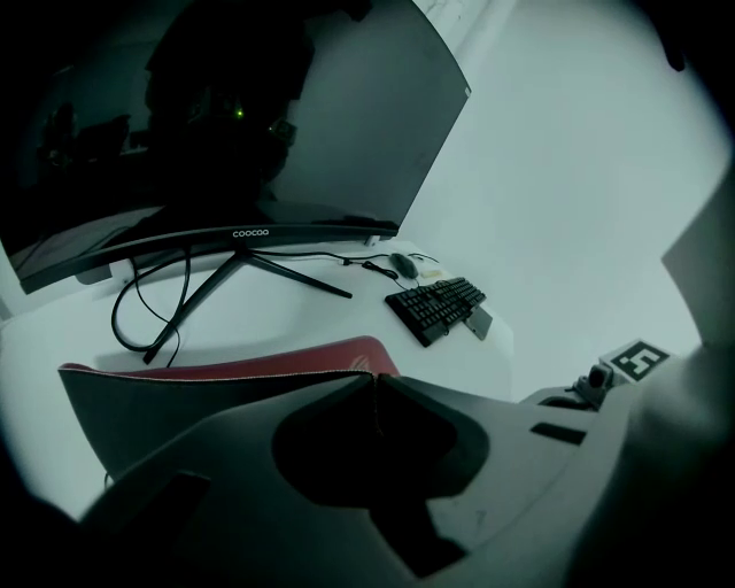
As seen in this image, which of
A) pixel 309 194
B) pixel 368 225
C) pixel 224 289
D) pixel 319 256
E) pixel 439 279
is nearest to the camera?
pixel 309 194

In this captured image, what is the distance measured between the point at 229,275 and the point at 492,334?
0.69 m

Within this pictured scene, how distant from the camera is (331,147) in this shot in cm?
16.9

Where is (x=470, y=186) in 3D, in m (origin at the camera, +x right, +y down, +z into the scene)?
(0.390, -0.421, 0.568)

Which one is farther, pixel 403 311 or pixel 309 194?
pixel 403 311

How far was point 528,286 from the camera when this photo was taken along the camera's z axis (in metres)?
0.54

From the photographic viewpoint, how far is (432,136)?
23.8cm

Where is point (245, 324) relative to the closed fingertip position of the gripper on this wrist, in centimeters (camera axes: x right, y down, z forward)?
(-18.3, -1.0, 9.7)

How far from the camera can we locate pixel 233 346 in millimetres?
180

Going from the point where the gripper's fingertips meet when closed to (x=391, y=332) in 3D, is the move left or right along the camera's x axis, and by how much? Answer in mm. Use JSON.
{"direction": "right", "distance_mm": 28}

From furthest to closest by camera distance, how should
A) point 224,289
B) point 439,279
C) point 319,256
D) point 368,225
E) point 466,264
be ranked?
point 466,264 → point 439,279 → point 319,256 → point 368,225 → point 224,289

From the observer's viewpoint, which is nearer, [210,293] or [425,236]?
[210,293]

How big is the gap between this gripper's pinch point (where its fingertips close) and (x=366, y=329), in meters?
0.19

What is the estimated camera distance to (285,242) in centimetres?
34.6

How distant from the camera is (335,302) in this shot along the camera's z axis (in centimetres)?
31.3

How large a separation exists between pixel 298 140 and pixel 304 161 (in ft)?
0.08

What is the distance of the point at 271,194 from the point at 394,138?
0.634 feet

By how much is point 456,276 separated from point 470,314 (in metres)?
0.30

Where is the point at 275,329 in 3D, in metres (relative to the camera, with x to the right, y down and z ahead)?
(-0.137, 0.051, 0.225)

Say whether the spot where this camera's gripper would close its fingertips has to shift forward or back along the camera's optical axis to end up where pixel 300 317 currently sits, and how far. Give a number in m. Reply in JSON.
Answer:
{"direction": "forward", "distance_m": 0.147}

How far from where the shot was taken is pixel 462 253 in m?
0.67

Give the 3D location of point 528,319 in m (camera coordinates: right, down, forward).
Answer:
(0.643, 0.110, 0.561)

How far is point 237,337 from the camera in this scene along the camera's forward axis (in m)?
0.19

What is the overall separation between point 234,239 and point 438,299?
1.403 ft

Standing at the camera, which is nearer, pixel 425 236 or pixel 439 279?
pixel 439 279

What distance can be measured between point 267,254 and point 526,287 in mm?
836

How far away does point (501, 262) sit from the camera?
582 millimetres
